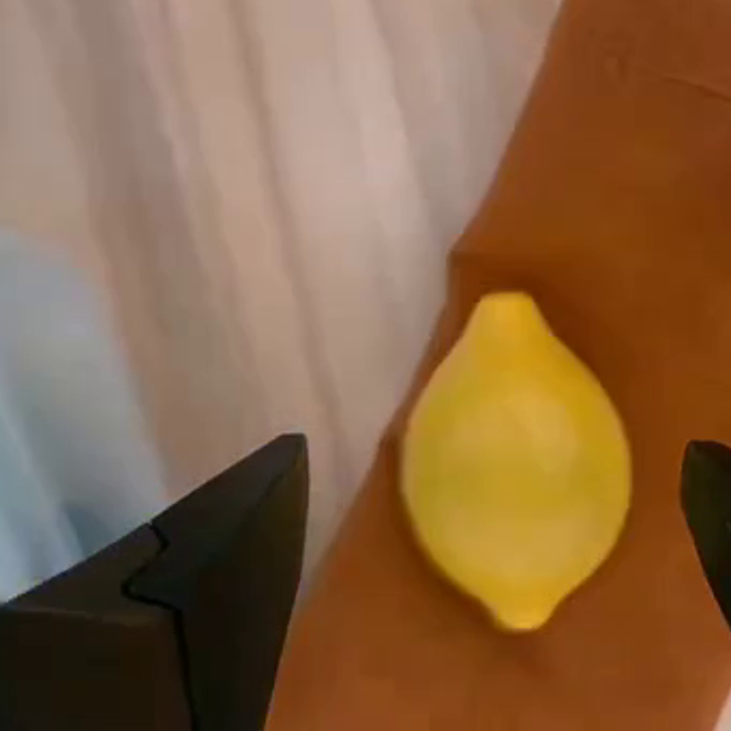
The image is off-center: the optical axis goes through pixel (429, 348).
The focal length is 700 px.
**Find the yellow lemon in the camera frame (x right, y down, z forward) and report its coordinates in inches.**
(0.7, 0.8, 4.9)

